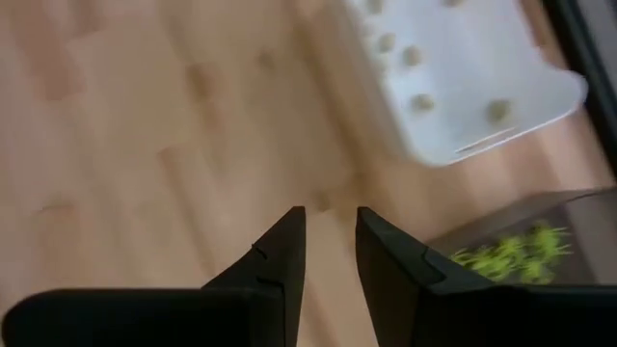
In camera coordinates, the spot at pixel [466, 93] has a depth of 302 millimeters.
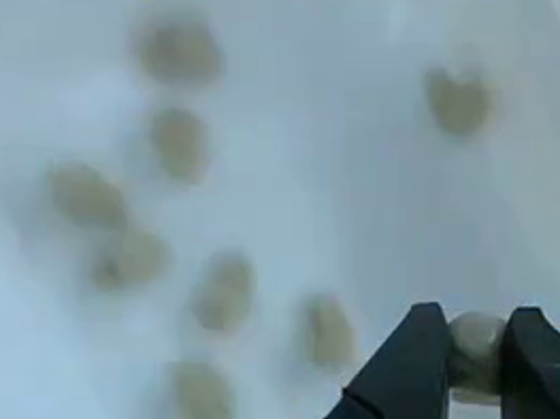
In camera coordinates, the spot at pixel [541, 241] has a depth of 187 millimeters.
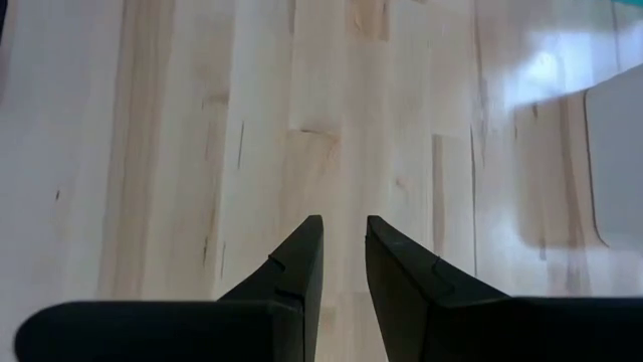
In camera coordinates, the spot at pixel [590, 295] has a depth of 328 millimeters.
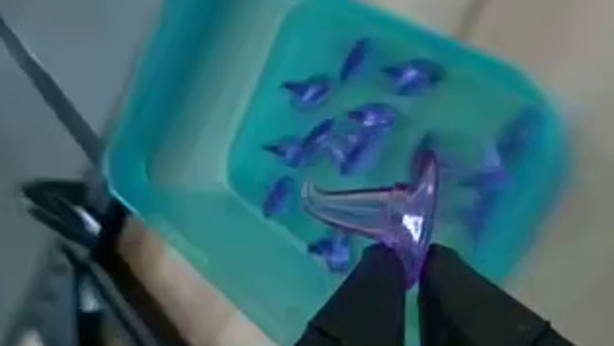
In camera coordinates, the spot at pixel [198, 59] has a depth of 313 millimeters.
